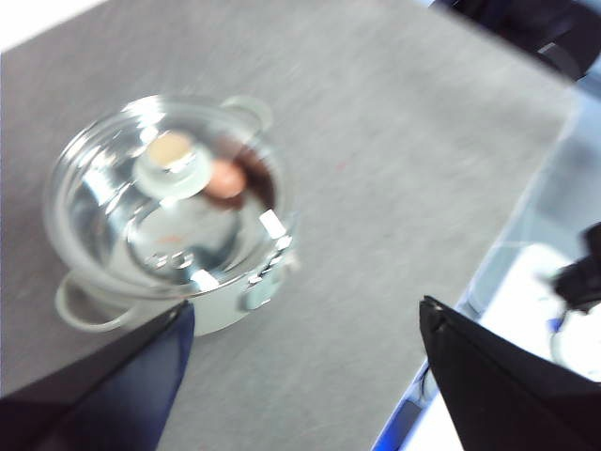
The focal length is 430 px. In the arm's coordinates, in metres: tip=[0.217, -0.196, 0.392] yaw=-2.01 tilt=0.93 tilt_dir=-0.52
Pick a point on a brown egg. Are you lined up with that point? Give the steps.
Brown egg: at (228, 178)
Where the gripper would land if it went straight down: (272, 447)
Error right in the picture ≈ -0.066 m
Error up in the picture ≈ 0.282 m
Picture right, in the arm's axes = (cos(yaw), sin(yaw)) = (cos(-2.01), sin(-2.01)) = (-0.425, -0.905)
Picture up, in the arm's axes = (-sin(yaw), cos(yaw)) = (0.905, -0.425)
Move = error right × picture right + error up × picture up = -0.066 × (-0.425, -0.905) + 0.282 × (0.905, -0.425) = (0.283, -0.060) m
New position = tip + move = (0.217, -0.196) + (0.283, -0.060) = (0.500, -0.256) m
Length of the move = √(0.283² + (-0.060)²) = 0.289 m
Lined up (within 0.02 m)? 0.289 ≥ 0.02, so no
